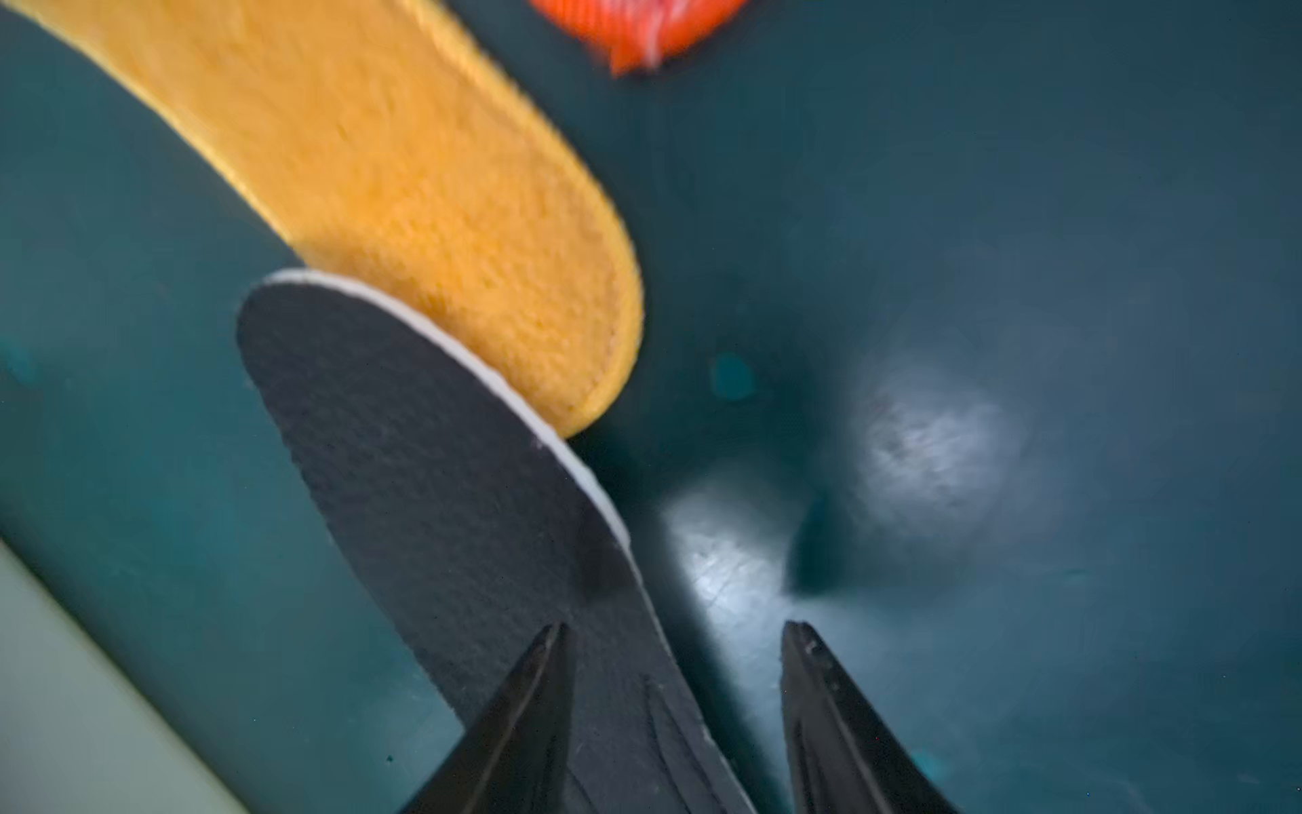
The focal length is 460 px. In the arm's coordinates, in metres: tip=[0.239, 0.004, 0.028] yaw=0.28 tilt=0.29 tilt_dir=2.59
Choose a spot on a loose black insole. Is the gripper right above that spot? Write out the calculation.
Loose black insole: at (458, 494)
Where the gripper would land: (697, 598)
Gap right in the picture ≈ -0.056 m
Gap up in the picture ≈ 0.026 m
Picture right, in the arm's axes = (cos(yaw), sin(yaw)) = (cos(0.28), sin(0.28)) = (0.961, 0.276)
Picture up, in the arm's axes = (-sin(yaw), cos(yaw)) = (-0.276, 0.961)
Move = gap right · picture right + gap up · picture up = -0.056 · (0.961, 0.276) + 0.026 · (-0.276, 0.961) = (-0.061, 0.010) m
Goal = tip + move = (0.239, 0.004) + (-0.061, 0.010) = (0.178, 0.014) m
Distance to move = √((-0.061)² + 0.010²) = 0.062 m
Lined up (within 0.02 m)? 0.062 ≥ 0.02, so no
